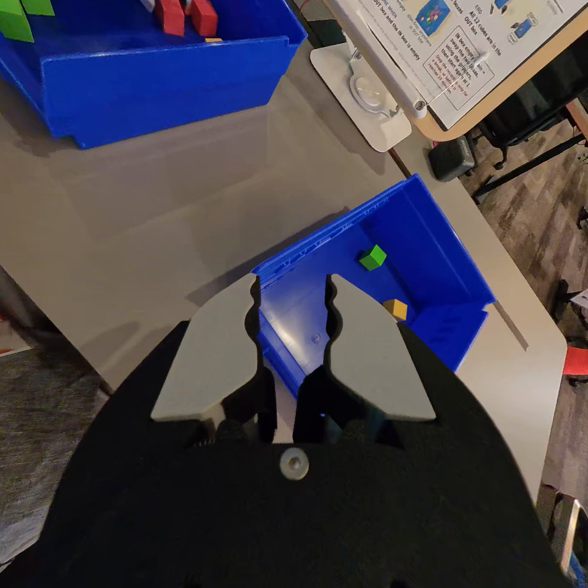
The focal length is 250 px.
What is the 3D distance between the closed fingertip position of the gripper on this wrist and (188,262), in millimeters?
181

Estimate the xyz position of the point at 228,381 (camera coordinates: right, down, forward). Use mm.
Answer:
(-19, 25, 71)

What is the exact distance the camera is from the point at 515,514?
0.047 metres

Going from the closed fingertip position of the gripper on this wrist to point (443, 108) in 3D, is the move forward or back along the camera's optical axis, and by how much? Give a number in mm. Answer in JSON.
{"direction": "forward", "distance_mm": 223}

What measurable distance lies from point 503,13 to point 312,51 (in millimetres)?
287

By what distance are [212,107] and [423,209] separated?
12.32 inches

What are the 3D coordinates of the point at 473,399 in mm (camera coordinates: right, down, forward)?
(49, 29, 67)

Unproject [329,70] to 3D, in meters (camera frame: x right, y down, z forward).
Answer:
(0.066, -0.419, 0.463)

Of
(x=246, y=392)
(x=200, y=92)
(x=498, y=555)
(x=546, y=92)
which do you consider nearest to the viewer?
(x=498, y=555)

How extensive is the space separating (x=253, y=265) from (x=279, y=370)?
0.133m

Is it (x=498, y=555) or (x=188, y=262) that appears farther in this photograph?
(x=188, y=262)

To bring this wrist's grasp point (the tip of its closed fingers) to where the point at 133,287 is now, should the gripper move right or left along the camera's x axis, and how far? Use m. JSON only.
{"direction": "left", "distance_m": 0.162}

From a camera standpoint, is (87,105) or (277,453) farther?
(87,105)

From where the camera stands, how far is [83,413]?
0.312 metres

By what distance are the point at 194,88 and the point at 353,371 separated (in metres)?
0.339

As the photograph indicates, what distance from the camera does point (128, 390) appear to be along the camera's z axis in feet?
0.223

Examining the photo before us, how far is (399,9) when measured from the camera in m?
0.335

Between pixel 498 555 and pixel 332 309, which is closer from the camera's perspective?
pixel 498 555

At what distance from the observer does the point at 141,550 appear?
0.129ft

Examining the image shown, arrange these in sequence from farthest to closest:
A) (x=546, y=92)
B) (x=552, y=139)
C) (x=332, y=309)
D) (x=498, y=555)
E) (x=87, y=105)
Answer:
1. (x=552, y=139)
2. (x=546, y=92)
3. (x=87, y=105)
4. (x=332, y=309)
5. (x=498, y=555)

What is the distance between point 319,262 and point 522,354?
518 mm

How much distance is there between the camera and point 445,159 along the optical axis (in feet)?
1.720

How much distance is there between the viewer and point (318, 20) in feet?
1.607

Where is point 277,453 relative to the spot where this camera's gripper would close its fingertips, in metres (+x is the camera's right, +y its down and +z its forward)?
(-0.003, 0.042, -0.093)

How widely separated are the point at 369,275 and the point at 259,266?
23.9 centimetres

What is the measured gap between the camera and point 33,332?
0.319 metres

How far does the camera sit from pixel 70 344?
1.092ft
